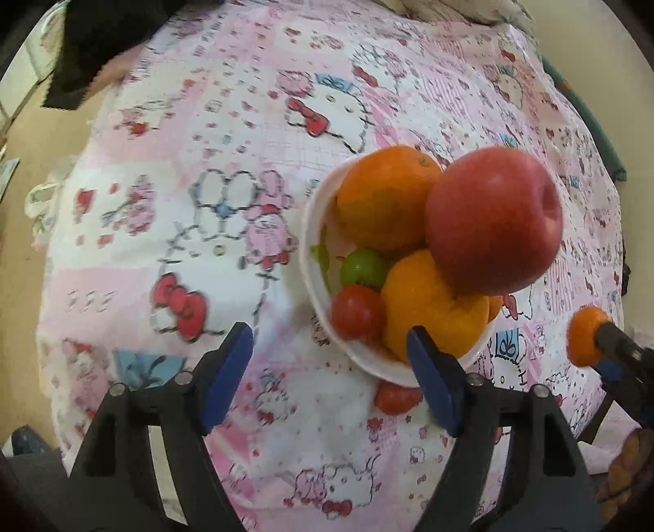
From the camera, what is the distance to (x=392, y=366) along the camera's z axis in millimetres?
158

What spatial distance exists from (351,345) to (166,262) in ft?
0.450

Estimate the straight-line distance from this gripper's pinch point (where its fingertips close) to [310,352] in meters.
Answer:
0.042

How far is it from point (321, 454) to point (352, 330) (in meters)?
0.097

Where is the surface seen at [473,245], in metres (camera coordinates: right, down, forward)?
(0.065, -0.007, 0.099)

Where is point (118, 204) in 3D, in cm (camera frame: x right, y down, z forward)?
(-16.8, -4.6, 14.6)

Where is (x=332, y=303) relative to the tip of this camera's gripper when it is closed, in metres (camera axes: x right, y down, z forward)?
(0.002, -0.009, 0.021)

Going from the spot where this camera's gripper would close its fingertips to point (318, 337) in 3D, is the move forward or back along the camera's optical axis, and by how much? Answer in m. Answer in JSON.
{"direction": "forward", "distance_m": 0.037}

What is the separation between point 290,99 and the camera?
0.225 metres

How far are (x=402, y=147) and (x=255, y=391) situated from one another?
186 mm

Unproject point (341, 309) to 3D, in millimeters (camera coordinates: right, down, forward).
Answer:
(8, 28, 145)

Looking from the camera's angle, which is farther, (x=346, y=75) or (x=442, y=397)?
(x=346, y=75)

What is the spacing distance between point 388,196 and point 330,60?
0.280 m

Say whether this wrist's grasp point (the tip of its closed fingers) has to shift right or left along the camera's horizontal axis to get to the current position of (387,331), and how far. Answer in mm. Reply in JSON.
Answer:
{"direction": "right", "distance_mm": 38}

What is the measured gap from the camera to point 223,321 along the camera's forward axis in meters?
0.143

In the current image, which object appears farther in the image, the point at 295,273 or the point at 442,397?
the point at 295,273

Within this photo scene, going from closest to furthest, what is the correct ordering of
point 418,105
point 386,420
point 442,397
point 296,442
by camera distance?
point 442,397 → point 296,442 → point 386,420 → point 418,105

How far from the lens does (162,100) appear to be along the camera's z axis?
6.98 inches

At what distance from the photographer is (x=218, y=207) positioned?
17.3 cm

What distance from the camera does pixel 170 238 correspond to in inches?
6.11

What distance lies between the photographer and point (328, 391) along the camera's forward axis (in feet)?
0.519

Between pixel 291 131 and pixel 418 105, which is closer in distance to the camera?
pixel 291 131

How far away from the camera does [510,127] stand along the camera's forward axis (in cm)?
37.3

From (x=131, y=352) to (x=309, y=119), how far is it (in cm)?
25.1

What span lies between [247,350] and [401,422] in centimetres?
14.2

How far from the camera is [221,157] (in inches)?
7.23

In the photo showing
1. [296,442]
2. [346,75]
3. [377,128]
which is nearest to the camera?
[296,442]
